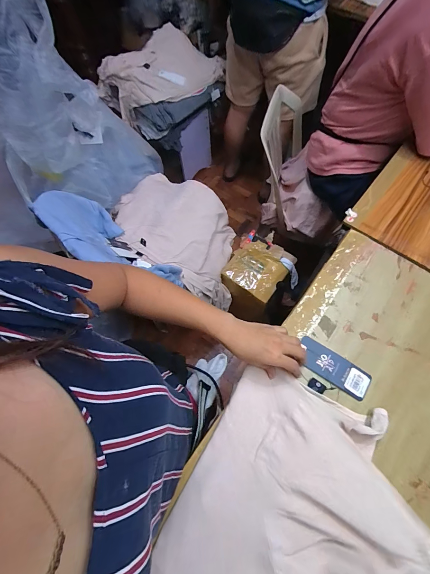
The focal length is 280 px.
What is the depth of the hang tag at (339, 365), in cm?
44.2
